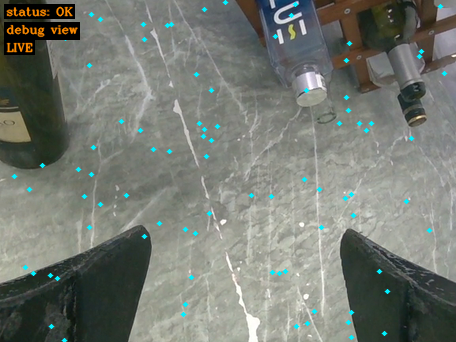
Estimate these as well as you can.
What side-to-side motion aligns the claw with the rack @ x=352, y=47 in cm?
14.0 cm right
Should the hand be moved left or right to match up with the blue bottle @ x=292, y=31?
right
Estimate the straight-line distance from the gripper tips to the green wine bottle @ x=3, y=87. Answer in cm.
21.1 cm
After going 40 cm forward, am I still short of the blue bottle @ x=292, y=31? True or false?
false
